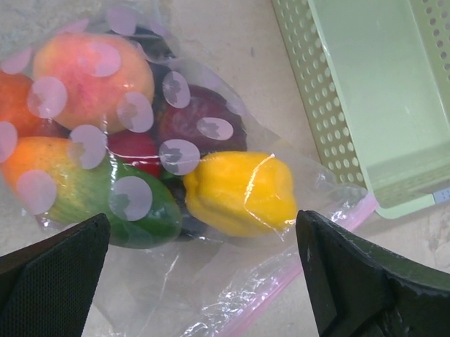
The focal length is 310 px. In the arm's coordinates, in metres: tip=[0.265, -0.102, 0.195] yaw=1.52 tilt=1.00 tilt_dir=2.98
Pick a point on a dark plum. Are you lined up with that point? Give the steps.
Dark plum: pixel (202, 122)
Going straight down, the gripper lands at: (190, 214)
Gap right in the image: about 0.005 m
Gap up in the image: about 0.064 m
Image right, in the arm's axes = (cos(yaw), sin(yaw)) = (cos(1.52), sin(1.52)) = (0.051, 0.999)
Image up, in the arm's axes = (-sin(yaw), cos(yaw)) = (-0.999, 0.051)
Move = gap right * image right + gap up * image up = 0.005 * (0.051, 0.999) + 0.064 * (-0.999, 0.051) = (-0.064, 0.008) m
New position = tip + move = (0.265, -0.102) + (-0.064, 0.008) = (0.201, -0.094) m
Distance to move = sqrt((-0.064)^2 + 0.008^2) = 0.064 m
Lined up (within 0.02 m)? 0.064 >= 0.02, so no
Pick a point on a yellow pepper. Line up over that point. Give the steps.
Yellow pepper: pixel (242, 191)
Going straight down, the gripper lands at: (190, 214)
Gap right in the image: about 0.036 m
Gap up in the image: about 0.017 m
Image right, in the arm's axes = (cos(yaw), sin(yaw)) = (cos(1.52), sin(1.52)) = (0.051, 0.999)
Image up, in the arm's axes = (-sin(yaw), cos(yaw)) = (-0.999, 0.051)
Move = gap right * image right + gap up * image up = 0.036 * (0.051, 0.999) + 0.017 * (-0.999, 0.051) = (-0.015, 0.037) m
New position = tip + move = (0.265, -0.102) + (-0.015, 0.037) = (0.250, -0.065) m
Distance to move = sqrt((-0.015)^2 + 0.037^2) = 0.040 m
Lined up to begin with (within 0.02 m)? 0.040 >= 0.02, so no
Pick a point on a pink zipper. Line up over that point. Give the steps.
Pink zipper: pixel (289, 279)
Going straight down, the gripper lands at: (190, 214)
Gap right in the image: about 0.083 m
Gap up in the image: about -0.051 m
Image right, in the arm's axes = (cos(yaw), sin(yaw)) = (cos(1.52), sin(1.52)) = (0.051, 0.999)
Image up, in the arm's axes = (-sin(yaw), cos(yaw)) = (-0.999, 0.051)
Move = gap right * image right + gap up * image up = 0.083 * (0.051, 0.999) + (-0.051) * (-0.999, 0.051) = (0.055, 0.080) m
New position = tip + move = (0.265, -0.102) + (0.055, 0.080) = (0.320, -0.022) m
Distance to move = sqrt(0.055^2 + 0.080^2) = 0.097 m
Lined up to begin with (within 0.02 m)? 0.097 >= 0.02, so no
